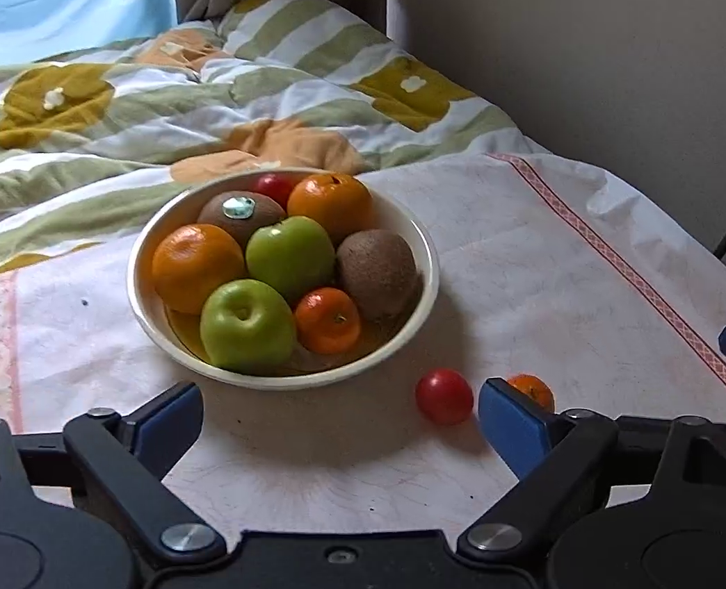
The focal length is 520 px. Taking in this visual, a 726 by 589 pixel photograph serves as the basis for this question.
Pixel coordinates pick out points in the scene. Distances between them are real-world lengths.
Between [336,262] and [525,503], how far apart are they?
26.3cm

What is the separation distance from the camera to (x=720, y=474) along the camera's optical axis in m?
0.077

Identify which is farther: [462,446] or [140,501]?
[462,446]

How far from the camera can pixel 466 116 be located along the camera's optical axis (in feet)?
2.748

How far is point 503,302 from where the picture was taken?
36.4cm

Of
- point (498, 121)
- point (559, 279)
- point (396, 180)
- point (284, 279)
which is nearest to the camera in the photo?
point (284, 279)

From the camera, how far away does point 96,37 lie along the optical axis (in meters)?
1.209

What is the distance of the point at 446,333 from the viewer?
340mm

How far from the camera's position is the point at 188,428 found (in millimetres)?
131

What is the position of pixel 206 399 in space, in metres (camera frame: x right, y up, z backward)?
(-0.091, -0.062, -0.289)

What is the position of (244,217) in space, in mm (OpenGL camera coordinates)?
(-79, 51, -337)

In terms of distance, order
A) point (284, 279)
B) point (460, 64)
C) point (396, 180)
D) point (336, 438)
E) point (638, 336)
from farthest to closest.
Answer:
point (460, 64)
point (396, 180)
point (638, 336)
point (284, 279)
point (336, 438)

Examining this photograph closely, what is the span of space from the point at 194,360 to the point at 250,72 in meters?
0.763

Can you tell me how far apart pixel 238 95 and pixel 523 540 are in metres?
0.909

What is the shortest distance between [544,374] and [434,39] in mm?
1193

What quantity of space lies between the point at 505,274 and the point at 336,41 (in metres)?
0.857

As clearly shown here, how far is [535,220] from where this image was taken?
0.436 metres

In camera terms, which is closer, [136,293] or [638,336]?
[136,293]

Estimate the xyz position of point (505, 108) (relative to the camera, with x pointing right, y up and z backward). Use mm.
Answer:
(340, 434, -1136)

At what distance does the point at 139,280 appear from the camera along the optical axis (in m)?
0.304

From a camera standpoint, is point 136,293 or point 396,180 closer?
point 136,293

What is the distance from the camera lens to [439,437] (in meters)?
0.286

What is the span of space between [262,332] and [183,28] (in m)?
1.141
